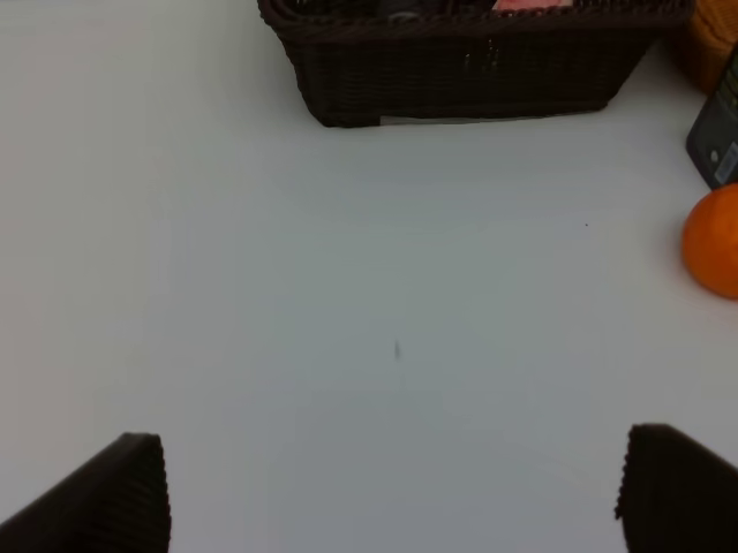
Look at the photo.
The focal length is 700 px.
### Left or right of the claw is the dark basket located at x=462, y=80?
right

